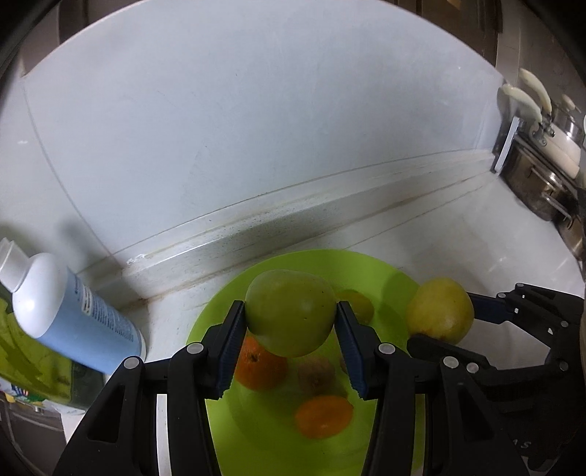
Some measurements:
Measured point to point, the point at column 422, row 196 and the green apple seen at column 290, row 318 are 301mm apart.
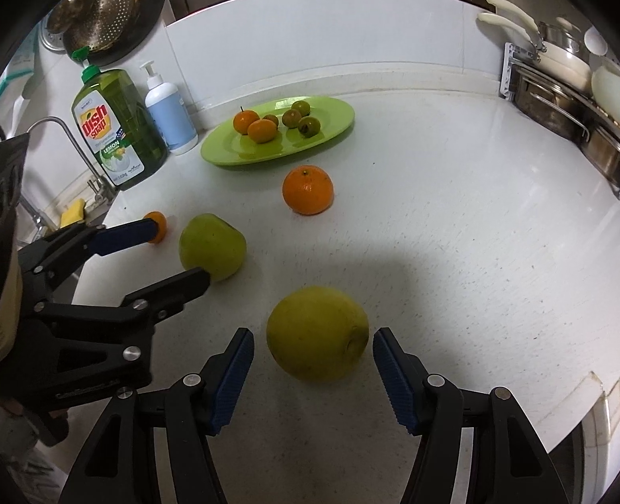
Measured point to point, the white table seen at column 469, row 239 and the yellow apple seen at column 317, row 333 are 149mm apart.
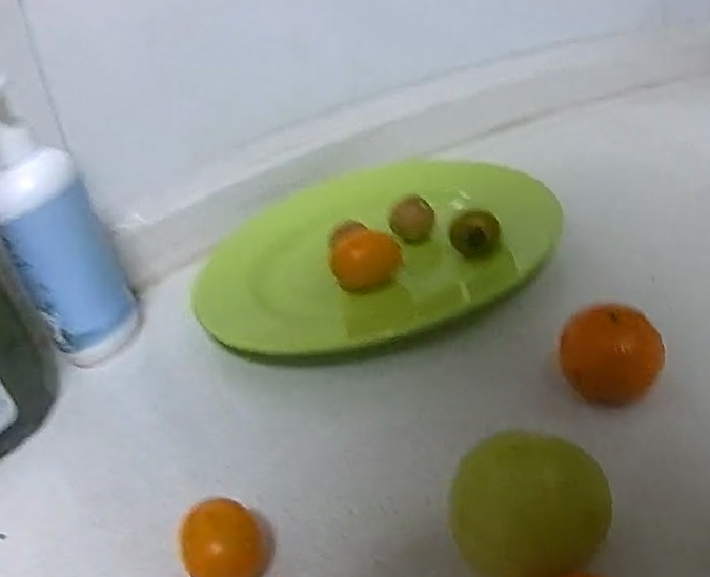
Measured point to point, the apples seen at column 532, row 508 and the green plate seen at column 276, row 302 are 237mm apart.
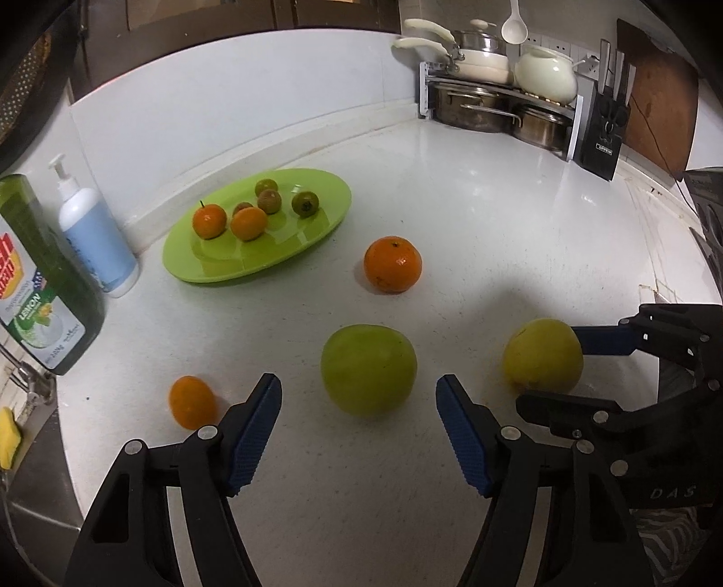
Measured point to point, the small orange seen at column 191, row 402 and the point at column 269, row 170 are 394mm apart.
